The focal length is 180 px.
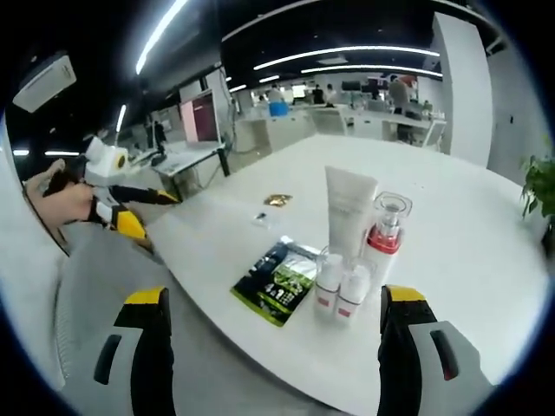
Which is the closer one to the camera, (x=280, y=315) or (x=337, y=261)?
(x=337, y=261)

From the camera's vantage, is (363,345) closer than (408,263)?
Yes

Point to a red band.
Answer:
(383,238)

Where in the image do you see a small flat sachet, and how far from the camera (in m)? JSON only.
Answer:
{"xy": [260, 218], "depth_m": 0.457}

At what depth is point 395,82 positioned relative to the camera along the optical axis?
8.166 ft

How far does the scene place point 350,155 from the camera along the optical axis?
0.753 m

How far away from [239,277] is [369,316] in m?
0.228

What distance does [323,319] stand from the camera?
221 millimetres

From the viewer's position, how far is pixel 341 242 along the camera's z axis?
0.675ft

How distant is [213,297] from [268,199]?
32.0cm

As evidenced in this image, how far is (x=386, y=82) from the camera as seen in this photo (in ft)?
10.307

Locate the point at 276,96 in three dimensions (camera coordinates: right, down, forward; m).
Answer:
(0.042, -2.374, 3.367)

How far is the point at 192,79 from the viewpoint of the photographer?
51.8 centimetres

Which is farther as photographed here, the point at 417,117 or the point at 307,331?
the point at 417,117

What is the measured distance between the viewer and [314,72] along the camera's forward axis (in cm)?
395.9

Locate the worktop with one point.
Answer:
(486, 286)

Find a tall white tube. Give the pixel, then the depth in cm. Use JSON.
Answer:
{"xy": [349, 211], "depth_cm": 18.1}

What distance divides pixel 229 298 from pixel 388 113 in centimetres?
349.2

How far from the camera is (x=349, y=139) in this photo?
0.983m

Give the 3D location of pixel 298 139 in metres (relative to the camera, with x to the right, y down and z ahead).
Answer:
(0.371, -1.060, 2.631)

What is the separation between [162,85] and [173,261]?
85.8 cm
